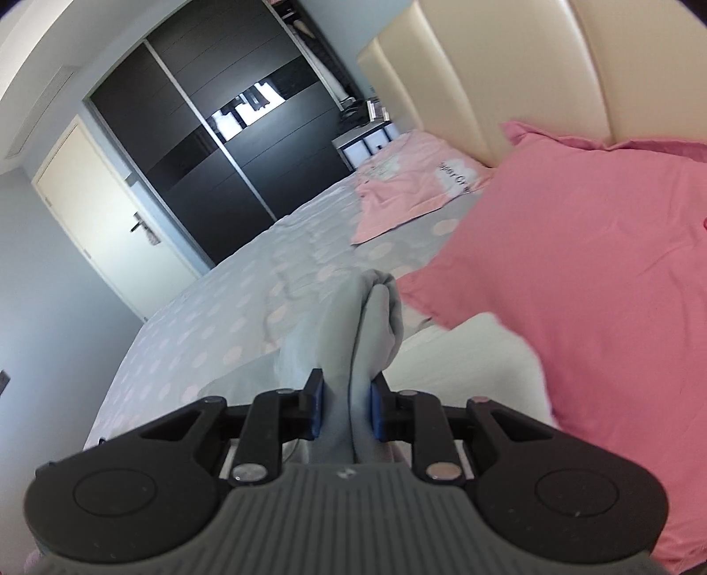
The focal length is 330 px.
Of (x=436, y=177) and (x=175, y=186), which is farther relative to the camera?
(x=175, y=186)

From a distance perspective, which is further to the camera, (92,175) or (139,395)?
(92,175)

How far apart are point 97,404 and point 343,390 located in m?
2.611

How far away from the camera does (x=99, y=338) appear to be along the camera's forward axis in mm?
2130

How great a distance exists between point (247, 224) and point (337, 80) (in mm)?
1331

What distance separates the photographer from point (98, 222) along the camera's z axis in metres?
2.271

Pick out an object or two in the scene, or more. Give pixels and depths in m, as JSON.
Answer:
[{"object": "pink pillow", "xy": [574, 287], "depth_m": 0.286}, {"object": "grey garment", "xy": [362, 322], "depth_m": 0.139}, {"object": "cream door", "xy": [111, 211], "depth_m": 2.248}, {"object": "dark wardrobe", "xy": [221, 132], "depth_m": 2.138}]

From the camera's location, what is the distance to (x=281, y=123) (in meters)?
2.166

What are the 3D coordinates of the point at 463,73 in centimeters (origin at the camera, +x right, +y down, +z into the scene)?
(27.6, -54.7, 63.5)

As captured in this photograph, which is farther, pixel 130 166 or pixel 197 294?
pixel 130 166

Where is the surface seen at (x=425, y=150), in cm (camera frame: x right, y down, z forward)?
(24.1, -46.7, 95.6)

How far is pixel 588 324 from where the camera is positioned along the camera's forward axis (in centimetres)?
25.7

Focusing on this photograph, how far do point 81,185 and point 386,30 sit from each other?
2747 mm

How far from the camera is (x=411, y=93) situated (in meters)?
1.058

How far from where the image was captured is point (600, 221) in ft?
0.875

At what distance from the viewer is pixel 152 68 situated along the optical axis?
5.697 feet

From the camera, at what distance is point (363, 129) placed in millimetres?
1650

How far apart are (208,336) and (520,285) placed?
1.038 metres
